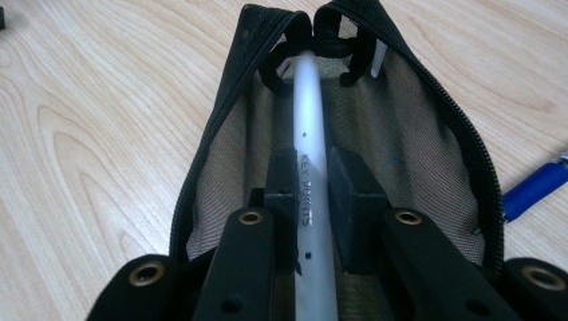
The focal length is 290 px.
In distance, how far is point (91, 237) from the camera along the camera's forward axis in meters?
0.16

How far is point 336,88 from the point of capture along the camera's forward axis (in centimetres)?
18.0

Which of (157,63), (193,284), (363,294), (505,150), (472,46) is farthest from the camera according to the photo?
(157,63)

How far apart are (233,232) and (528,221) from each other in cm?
15.4

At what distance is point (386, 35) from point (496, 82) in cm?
12.2

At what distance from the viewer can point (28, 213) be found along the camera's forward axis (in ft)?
0.57

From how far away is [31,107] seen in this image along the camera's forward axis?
0.20m

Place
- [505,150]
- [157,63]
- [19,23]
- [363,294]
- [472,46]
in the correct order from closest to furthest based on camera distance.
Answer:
[363,294]
[505,150]
[472,46]
[157,63]
[19,23]

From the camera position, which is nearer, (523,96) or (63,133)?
(523,96)

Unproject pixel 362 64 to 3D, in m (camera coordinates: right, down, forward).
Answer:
(0.044, -0.054, 0.164)

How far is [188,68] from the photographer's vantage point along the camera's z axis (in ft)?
0.65

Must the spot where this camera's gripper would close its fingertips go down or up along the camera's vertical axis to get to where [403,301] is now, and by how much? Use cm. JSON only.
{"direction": "down", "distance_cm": 2.3}

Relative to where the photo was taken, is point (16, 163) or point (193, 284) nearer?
point (193, 284)

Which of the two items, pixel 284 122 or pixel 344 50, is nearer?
pixel 344 50

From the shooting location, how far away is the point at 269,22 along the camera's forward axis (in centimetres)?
10.1

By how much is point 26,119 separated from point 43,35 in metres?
0.08

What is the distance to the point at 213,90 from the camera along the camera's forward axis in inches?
7.49

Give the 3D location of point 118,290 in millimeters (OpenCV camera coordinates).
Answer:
(-31, 25, 55)

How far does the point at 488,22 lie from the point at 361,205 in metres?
0.19

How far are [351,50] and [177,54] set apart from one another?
0.12 metres

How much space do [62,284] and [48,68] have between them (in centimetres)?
15.5

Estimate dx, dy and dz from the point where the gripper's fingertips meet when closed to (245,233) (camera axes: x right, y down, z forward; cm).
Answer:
(-1.7, 1.0, -4.6)

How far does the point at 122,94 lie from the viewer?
19.7cm

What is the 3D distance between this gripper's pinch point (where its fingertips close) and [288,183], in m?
0.03

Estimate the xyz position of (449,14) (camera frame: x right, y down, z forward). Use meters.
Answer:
(0.110, -0.098, 0.192)

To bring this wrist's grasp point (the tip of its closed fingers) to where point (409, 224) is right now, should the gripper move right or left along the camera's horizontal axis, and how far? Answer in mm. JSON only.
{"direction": "right", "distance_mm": 21}

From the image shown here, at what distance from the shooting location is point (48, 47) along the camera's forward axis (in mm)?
221
